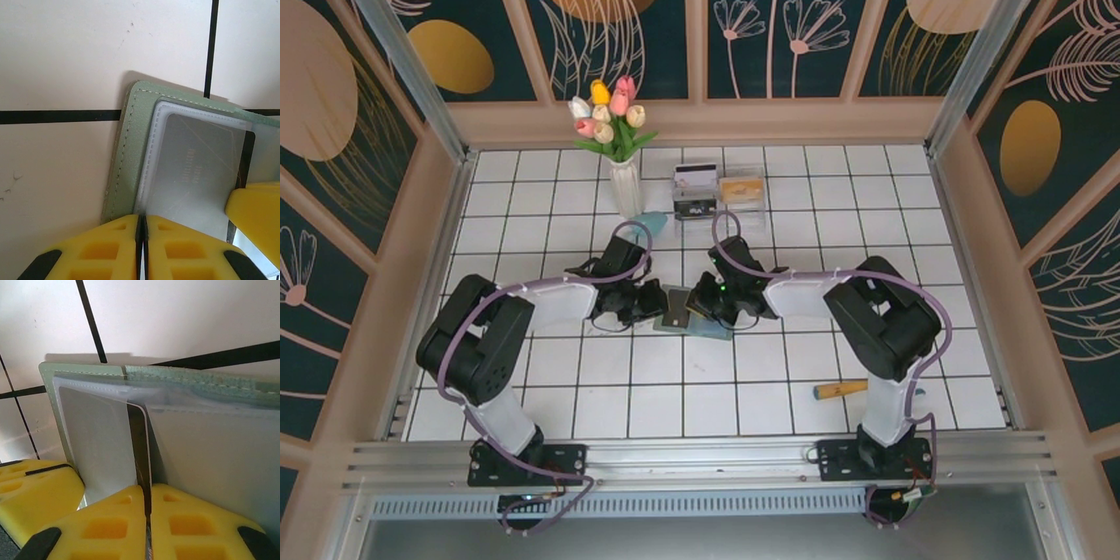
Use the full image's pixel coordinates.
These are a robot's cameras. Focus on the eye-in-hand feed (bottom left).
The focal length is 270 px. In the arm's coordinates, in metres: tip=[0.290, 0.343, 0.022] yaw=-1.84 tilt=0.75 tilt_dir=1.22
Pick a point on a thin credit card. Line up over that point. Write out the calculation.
Thin credit card: pixel (141, 439)
Spot straight below the gripper: (162, 487)
Error right in the picture ~ -0.006 m
Error up in the picture ~ 0.019 m
Picture right, in the arm's axes = (cos(yaw), sin(yaw)) = (cos(-1.84), sin(-1.84)) = (-0.266, -0.964)
Picture up, in the arm's axes = (-sin(yaw), cos(yaw)) = (0.964, -0.266)
Move = error right * picture right + error up * picture up = -0.006 * (-0.266, -0.964) + 0.019 * (0.964, -0.266) = (0.020, 0.001) m
Target = tip + move = (0.290, 0.343) + (0.020, 0.001) = (0.310, 0.344) m
Distance to move = sqrt(0.020**2 + 0.001**2) = 0.02002 m
Lined up to begin with (within 0.02 m)? 0.02002 >= 0.02, so no
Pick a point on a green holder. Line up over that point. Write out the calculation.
Green holder: pixel (230, 388)
Spot straight below the gripper: (162, 487)
Error right in the picture ~ 0.022 m
Error up in the picture ~ 0.044 m
Picture right, in the arm's axes = (cos(yaw), sin(yaw)) = (cos(-1.84), sin(-1.84)) = (-0.266, -0.964)
Picture up, in the arm's axes = (-sin(yaw), cos(yaw)) = (0.964, -0.266)
Move = error right * picture right + error up * picture up = 0.022 * (-0.266, -0.964) + 0.044 * (0.964, -0.266) = (0.037, -0.033) m
Target = tip + move = (0.290, 0.343) + (0.037, -0.033) = (0.327, 0.310) m
Distance to move = sqrt(0.037**2 + (-0.033)**2) = 0.050 m
Lined up to begin with (within 0.02 m)? 0.050 >= 0.02, so no
